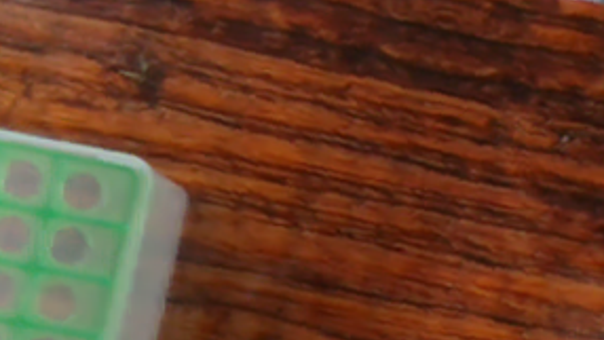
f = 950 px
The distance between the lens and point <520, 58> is 43.1 centimetres.
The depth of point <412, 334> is 42.4 centimetres.
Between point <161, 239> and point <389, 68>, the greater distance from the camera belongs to point <389, 68>.
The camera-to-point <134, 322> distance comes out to 33.0 centimetres.
